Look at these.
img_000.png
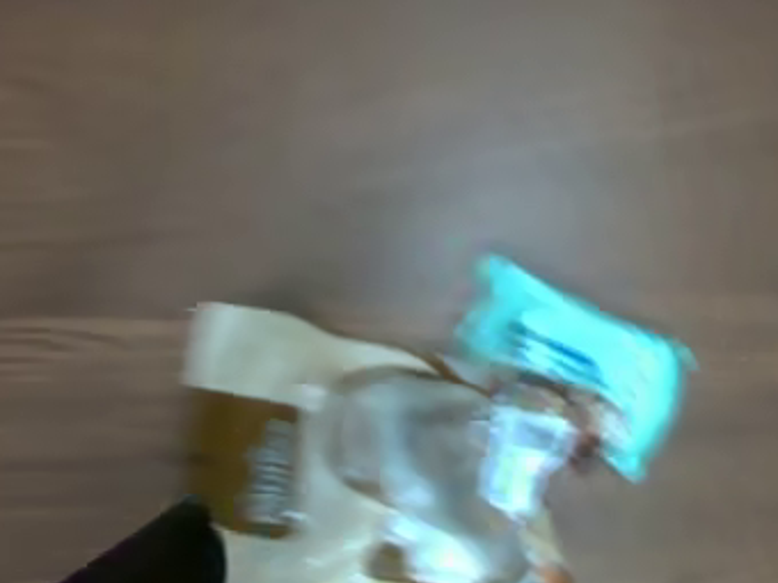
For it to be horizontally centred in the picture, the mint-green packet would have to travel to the left.
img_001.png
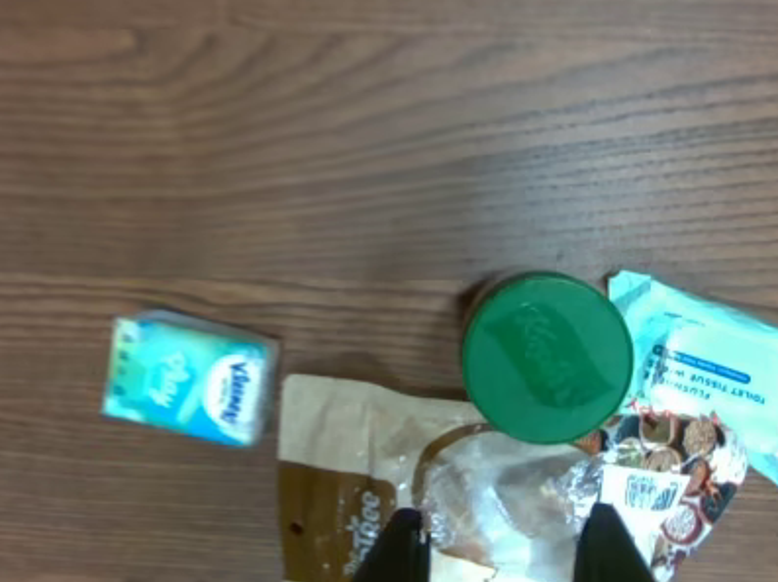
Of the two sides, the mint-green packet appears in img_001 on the left.
